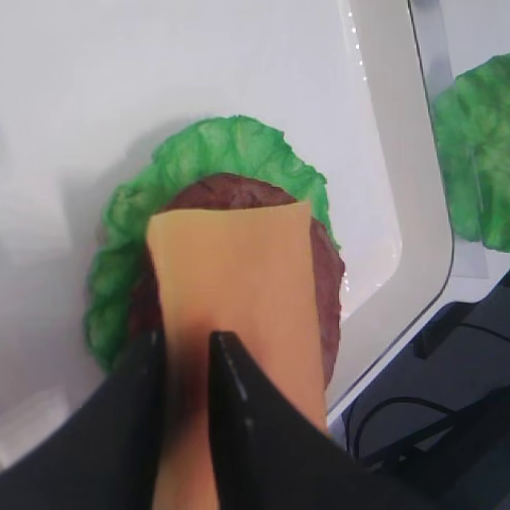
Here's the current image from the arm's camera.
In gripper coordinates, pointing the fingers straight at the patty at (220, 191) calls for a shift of 1.0 centimetres to the right and 2.5 centimetres up.
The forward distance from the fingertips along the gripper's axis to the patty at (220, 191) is 4.6 centimetres.
